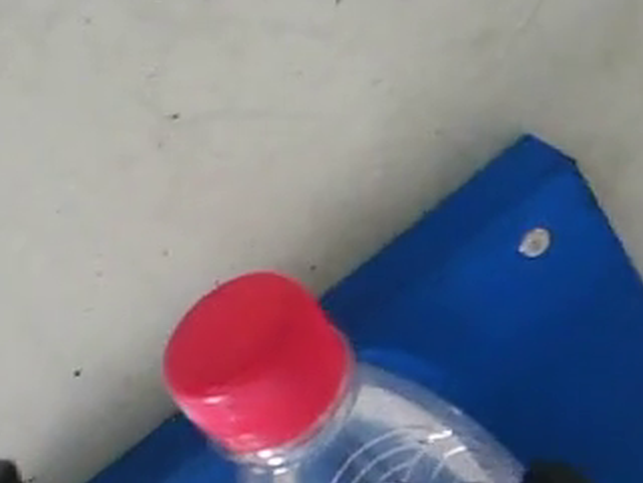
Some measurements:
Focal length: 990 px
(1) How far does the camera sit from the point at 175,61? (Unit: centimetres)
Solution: 22.1 cm
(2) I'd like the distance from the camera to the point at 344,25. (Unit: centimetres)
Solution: 23.0 cm
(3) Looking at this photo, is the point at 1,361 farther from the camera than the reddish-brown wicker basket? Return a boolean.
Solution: I don't see the reddish-brown wicker basket anywhere in the frame.
